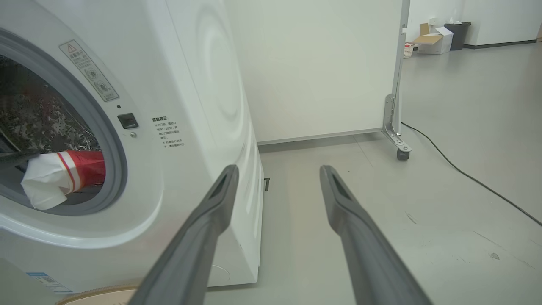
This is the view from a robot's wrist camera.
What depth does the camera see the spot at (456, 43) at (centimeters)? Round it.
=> 246
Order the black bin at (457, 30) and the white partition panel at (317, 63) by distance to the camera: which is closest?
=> white partition panel
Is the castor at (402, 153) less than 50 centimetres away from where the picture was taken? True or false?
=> False
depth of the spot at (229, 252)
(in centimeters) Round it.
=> 43
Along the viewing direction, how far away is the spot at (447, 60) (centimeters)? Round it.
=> 200
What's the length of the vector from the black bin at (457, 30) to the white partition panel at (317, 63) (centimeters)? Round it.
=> 299
